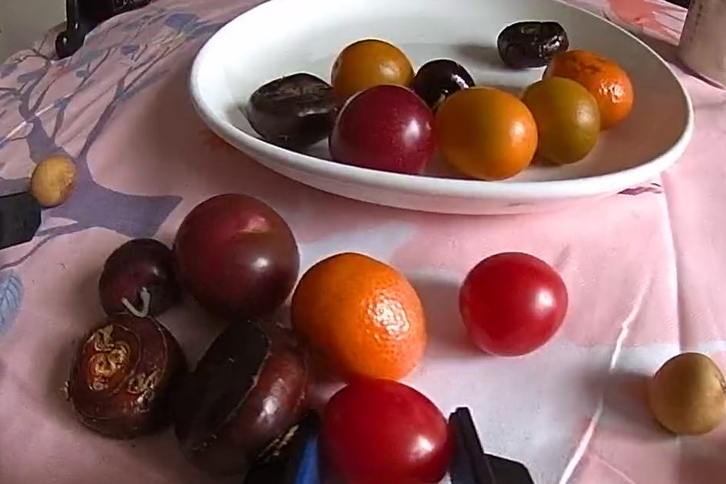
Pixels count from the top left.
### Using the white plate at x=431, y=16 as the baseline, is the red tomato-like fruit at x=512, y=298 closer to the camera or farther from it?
closer

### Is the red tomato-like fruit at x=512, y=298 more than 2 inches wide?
Nope.

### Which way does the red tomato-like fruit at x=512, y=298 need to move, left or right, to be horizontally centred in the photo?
left

